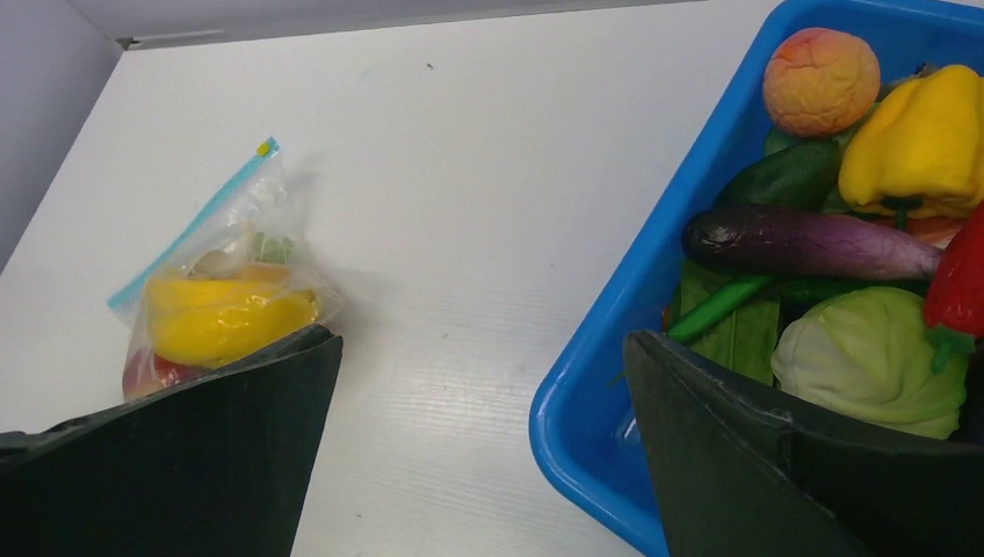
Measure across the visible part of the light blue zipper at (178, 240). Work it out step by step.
Actual span ≈ 26.7 cm
Opposite edges: (111, 309), (276, 142)
Apparent span = √((276 - 111)² + (309 - 142)²) = 235 px
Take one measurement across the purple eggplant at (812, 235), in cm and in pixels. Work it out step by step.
Actual span ≈ 3.8 cm
Opposite edges: (811, 275), (814, 213)
Apparent span = √((814 - 811)² + (275 - 213)²) = 62 px
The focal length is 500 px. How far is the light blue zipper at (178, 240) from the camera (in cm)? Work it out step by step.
Depth = focal length · actual span / apparent span = 500 · 26.7 / 235 = 56.8 cm
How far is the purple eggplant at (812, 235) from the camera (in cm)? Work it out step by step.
Depth = focal length · actual span / apparent span = 500 · 3.8 / 62 = 30.6 cm
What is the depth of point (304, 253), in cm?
52.9
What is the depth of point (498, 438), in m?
0.408
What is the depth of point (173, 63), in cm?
72.4
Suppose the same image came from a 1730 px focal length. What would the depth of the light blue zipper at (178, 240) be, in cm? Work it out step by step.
Depth = focal length · actual span / apparent span = 1730 · 26.7 / 235 = 196.6 cm
